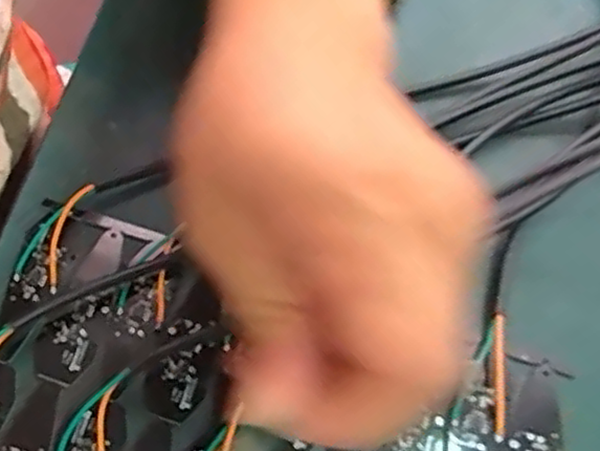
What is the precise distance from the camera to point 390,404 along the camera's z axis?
0.493 feet

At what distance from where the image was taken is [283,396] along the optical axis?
0.162 m

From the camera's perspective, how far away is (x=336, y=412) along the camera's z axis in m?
0.156

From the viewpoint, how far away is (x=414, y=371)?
0.147m

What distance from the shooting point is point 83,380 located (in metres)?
0.244

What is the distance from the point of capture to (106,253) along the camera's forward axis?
275mm

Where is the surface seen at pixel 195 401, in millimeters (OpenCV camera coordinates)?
(-38, 64, 251)

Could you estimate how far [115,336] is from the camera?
0.256m

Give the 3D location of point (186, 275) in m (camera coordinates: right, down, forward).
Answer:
(-0.045, 0.020, 0.273)

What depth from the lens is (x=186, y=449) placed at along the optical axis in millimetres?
242

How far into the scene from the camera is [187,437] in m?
0.244

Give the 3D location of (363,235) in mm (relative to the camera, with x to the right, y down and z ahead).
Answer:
(11, 3, 149)

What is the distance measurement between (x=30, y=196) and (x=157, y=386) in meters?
0.096
